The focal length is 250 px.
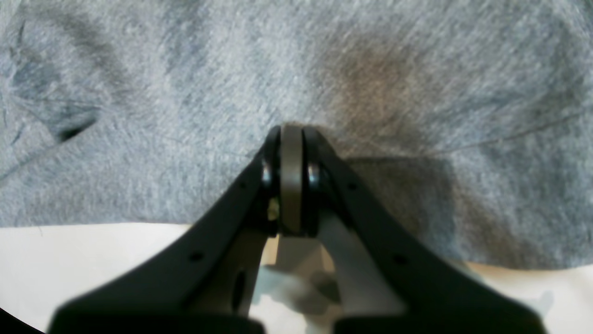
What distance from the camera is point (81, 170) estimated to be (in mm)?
158

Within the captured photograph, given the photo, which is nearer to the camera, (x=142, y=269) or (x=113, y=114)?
(x=142, y=269)

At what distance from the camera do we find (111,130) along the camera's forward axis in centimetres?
15.0

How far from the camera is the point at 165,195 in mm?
147

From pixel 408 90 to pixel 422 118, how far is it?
0.049 ft

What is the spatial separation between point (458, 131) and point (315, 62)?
0.249ft

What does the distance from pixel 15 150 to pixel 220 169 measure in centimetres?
14.3

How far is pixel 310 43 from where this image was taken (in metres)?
0.124

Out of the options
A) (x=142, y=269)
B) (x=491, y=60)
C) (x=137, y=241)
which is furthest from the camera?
(x=137, y=241)

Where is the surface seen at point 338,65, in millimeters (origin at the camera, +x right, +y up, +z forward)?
(20, 50, 124)

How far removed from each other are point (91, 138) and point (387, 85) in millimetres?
171

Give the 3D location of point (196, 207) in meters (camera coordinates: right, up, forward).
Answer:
(-0.057, -0.022, 0.143)

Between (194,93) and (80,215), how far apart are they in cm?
11.0

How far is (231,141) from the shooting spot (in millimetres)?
138

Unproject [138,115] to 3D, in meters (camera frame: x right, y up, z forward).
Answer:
(-0.092, 0.030, 0.147)

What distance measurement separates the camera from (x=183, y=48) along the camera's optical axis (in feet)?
0.441

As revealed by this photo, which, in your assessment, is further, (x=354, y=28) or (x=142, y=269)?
(x=354, y=28)

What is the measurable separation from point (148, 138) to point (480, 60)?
0.176 m

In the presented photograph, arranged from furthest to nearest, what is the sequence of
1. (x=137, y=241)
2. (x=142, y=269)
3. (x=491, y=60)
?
1. (x=137, y=241)
2. (x=491, y=60)
3. (x=142, y=269)

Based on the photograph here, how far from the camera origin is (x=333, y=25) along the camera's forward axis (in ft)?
0.398

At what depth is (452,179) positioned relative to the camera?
0.121 meters

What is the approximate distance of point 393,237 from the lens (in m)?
0.063
